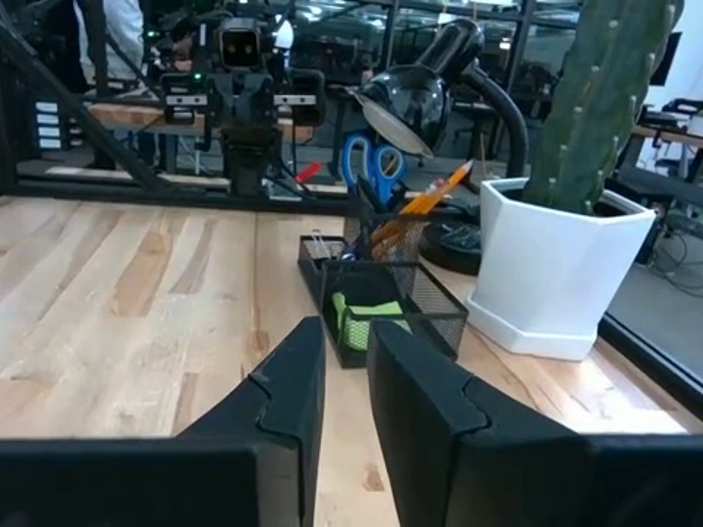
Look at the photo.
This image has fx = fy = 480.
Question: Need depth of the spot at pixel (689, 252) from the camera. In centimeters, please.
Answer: 339 cm

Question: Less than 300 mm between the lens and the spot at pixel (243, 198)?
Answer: no

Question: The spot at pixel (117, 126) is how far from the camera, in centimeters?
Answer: 159 cm

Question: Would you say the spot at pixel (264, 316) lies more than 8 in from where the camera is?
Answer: yes

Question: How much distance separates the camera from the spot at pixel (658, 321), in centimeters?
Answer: 252 cm

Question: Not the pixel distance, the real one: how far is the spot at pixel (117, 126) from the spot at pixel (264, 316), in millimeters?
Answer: 1461 mm

